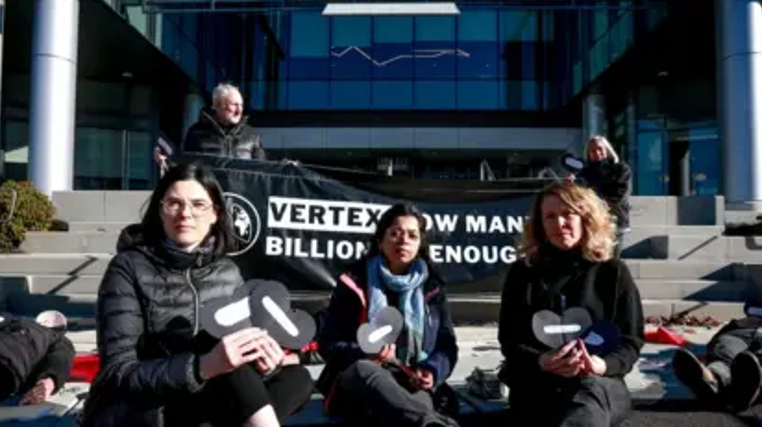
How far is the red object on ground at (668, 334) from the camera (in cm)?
568.2
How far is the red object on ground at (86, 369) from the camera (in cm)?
446.1
